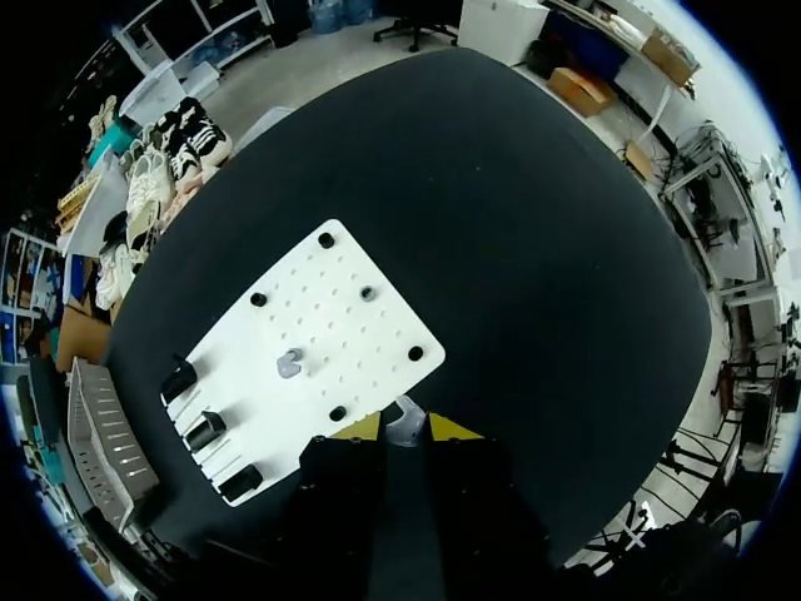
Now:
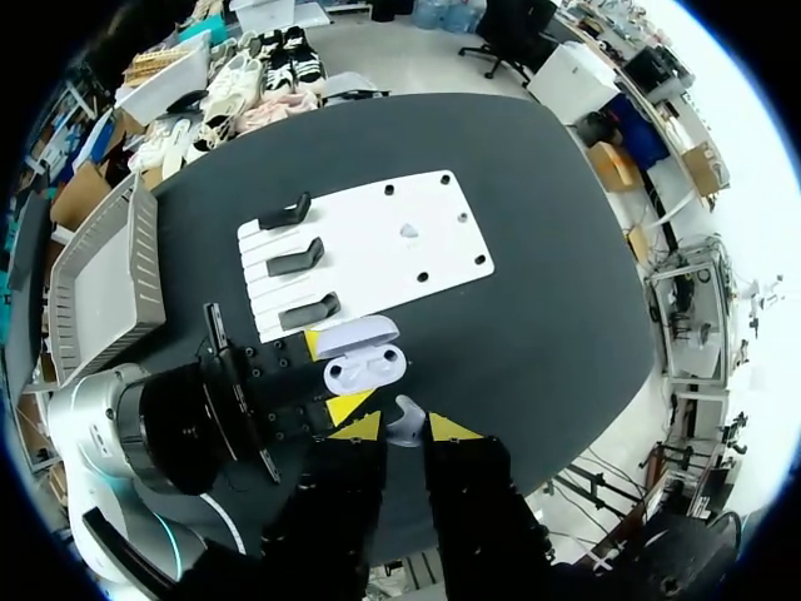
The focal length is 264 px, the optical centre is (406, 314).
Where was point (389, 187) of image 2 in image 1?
[256, 296]
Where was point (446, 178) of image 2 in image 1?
[326, 237]
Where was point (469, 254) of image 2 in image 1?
[398, 349]
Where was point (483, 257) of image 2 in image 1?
[419, 348]
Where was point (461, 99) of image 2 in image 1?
[337, 96]
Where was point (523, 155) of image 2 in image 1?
[449, 128]
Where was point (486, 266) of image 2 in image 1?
[429, 356]
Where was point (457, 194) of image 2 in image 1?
[352, 254]
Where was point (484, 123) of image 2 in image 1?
[376, 110]
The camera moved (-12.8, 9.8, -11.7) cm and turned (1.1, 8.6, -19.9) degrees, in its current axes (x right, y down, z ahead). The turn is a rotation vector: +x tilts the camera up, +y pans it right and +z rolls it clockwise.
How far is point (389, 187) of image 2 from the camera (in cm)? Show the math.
Match in image 1: (256, 296)
Lens distortion: too large to triangulate
Estimated depth ~ 30.3 cm
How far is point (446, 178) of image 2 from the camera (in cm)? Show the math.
Match in image 1: (326, 237)
Lens distortion: too large to triangulate
Estimated depth ~ 31.9 cm
